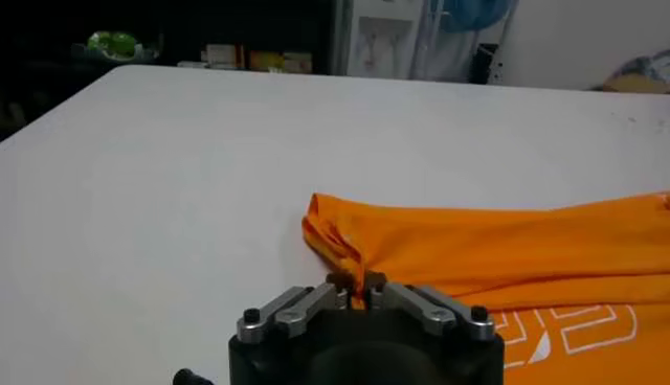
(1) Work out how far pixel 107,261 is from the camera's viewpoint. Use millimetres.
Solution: ~233 mm
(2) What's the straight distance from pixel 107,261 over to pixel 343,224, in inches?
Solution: ~6.6 in
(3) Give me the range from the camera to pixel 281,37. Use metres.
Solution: ~1.797 m
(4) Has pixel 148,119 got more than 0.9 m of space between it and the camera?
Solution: no
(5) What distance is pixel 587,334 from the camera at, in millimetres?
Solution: ~240 mm
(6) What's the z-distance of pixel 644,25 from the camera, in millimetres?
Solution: ~1952 mm
